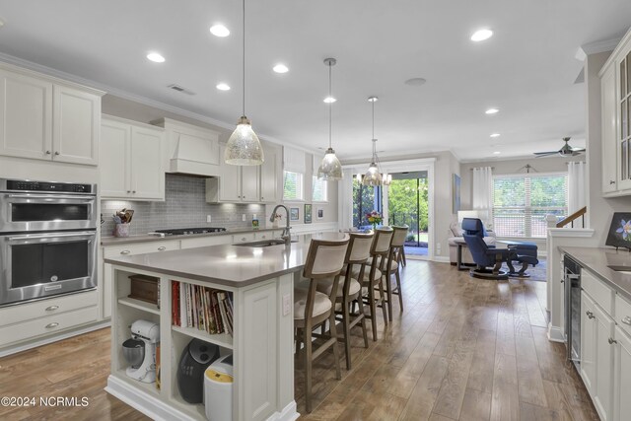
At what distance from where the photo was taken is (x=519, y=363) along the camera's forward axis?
2621 millimetres

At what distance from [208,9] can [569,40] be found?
3.03 metres

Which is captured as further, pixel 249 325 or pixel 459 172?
pixel 459 172

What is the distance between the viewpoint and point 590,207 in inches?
114

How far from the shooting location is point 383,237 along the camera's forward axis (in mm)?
3125

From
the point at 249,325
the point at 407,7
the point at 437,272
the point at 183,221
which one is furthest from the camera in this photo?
the point at 437,272

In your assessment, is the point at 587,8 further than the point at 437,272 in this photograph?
No

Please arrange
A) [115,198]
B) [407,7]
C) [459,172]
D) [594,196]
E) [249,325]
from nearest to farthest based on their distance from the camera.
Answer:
[249,325] < [407,7] < [594,196] < [115,198] < [459,172]

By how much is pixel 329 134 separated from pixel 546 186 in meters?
6.50

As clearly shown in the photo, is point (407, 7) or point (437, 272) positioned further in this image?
point (437, 272)

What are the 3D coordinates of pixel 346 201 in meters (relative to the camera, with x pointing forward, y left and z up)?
(8.91, -0.85, 0.24)

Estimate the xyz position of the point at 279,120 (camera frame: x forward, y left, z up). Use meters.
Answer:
(5.35, 0.60, 1.48)

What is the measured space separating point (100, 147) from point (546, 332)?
4939mm

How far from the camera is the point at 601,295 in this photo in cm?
173

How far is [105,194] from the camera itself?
3590 millimetres

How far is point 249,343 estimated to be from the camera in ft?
5.45

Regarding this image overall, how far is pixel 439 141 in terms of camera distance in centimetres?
683

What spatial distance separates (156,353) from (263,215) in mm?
4306

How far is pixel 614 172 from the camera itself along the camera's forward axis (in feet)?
8.33

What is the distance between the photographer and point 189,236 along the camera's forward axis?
4168 mm

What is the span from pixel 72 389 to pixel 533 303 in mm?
5073

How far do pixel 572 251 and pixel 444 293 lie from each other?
7.77ft

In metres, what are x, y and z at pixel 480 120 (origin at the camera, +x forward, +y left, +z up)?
(5.35, -2.73, 1.48)
